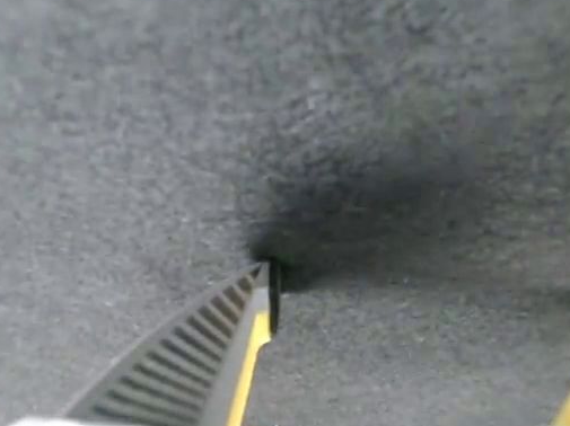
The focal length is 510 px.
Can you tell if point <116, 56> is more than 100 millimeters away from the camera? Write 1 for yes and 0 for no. 0
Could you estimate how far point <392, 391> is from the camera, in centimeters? ~17.3 centimeters
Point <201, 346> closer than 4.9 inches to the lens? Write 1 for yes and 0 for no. 1
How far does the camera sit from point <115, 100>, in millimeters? ~87 millimeters
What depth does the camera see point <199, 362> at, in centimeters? ~9.4 centimeters
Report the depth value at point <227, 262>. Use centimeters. ~12.4 centimeters
